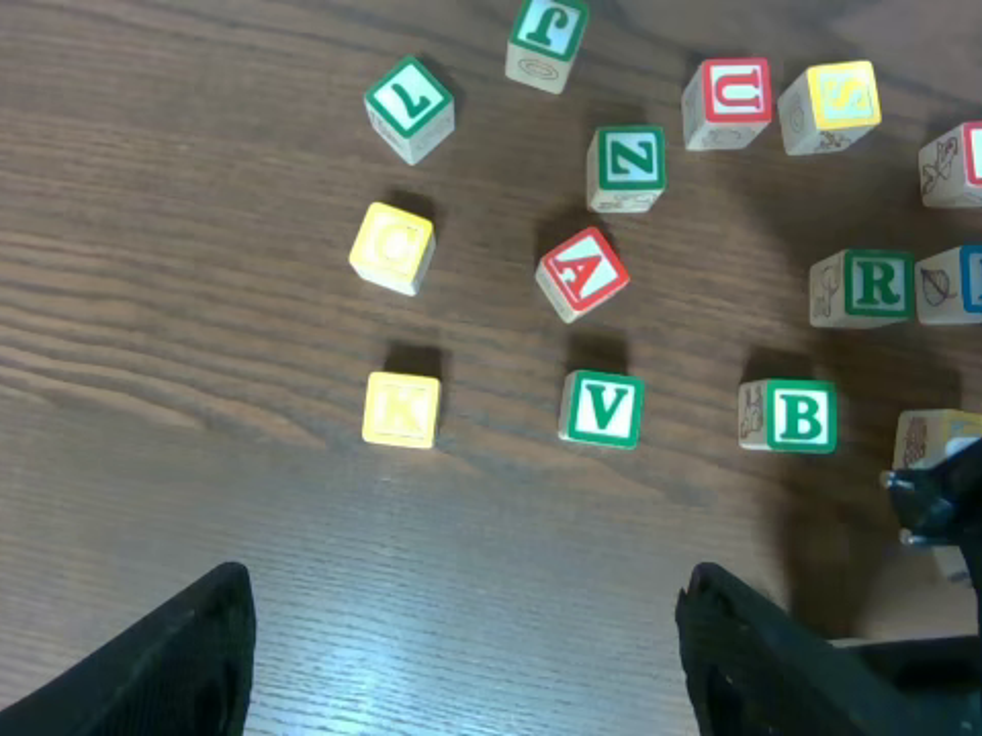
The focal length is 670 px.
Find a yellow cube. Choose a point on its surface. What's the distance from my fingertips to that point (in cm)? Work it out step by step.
Where the fingertips would meet: at (454, 603), depth ≈ 9.5 cm
Yellow cube: at (399, 426), depth ≈ 28.3 cm
Ahead = object depth - fingertip depth = 28.3 - 9.5 = 18.8 cm
Right of the fingertips ≈ -2.5 cm
Down from the fingertips ≈ -0.9 cm
Total distance = √(ahead² + right² + down²) = √(18.8² + (-2.5)² + (-0.9)²) = 19.0 cm
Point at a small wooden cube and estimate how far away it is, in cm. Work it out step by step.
Location: (408, 101)
Edge pixels: (383, 80), (440, 141)
Apparent size = √((440 - 383)² + (141 - 80)²) = 83 px
Real size ≈ 3.7 cm
Distance from the camera = focal length × real size / apparent size = 670 × 3.7 / 83 = 29.9 cm
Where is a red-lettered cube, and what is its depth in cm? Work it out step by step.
Location: (582, 268)
Edge pixels: (562, 246), (600, 302)
Apparent size = √((600 - 562)² + (302 - 246)²) = 68 px
Real size ≈ 2.9 cm
Distance from the camera = focal length × real size / apparent size = 670 × 2.9 / 68 = 28.6 cm
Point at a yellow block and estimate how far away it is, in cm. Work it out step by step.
Location: (845, 93)
Edge pixels: (812, 99), (877, 92)
Apparent size = √((877 - 812)² + (99 - 92)²) = 65 px
Real size ≈ 3.0 cm
Distance from the camera = focal length × real size / apparent size = 670 × 3.0 / 65 = 30.9 cm
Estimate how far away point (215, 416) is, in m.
0.314
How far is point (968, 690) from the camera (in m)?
0.185
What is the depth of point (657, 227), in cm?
32.0
